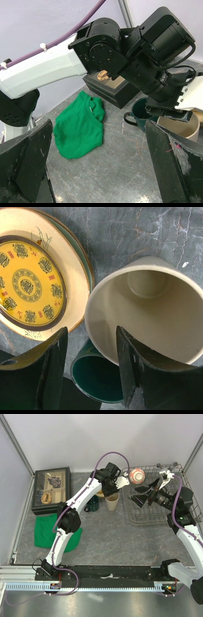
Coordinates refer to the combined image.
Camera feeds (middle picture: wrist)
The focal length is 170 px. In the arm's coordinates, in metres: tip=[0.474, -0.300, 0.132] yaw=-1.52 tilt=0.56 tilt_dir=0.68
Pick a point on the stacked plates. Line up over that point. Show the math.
Stacked plates: at (24, 283)
Spot straight below the gripper: (91, 329)
Offset right in the picture: about -0.147 m
Offset up in the picture: about 0.005 m
Picture right, in the arm's axes = (cos(yaw), sin(yaw)) = (cos(-1.52), sin(-1.52)) = (0.051, -0.999)
Picture up, in the arm's axes = (-sin(yaw), cos(yaw)) = (0.999, 0.051)
Move = offset right * picture right + offset up * picture up = -0.147 * (0.051, -0.999) + 0.005 * (0.999, 0.051) = (-0.003, 0.147) m
Goal = tip + move = (0.474, -0.300) + (-0.003, 0.147) = (0.471, -0.153) m
Distance to move = sqrt((-0.003)^2 + 0.147^2) = 0.147 m
Lined up already (within 0.02 m)? 0.147 >= 0.02, so no
